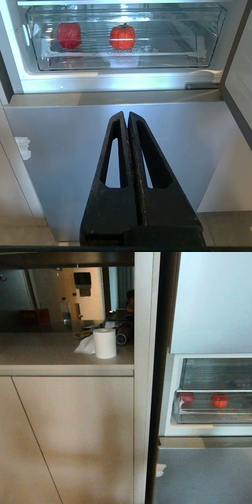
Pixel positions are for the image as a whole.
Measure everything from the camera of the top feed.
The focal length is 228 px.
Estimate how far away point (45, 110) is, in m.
0.58
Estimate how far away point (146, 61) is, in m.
0.61
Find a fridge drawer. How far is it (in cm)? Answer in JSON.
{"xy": [124, 38], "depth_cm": 61.2}
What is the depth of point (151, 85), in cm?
61.4
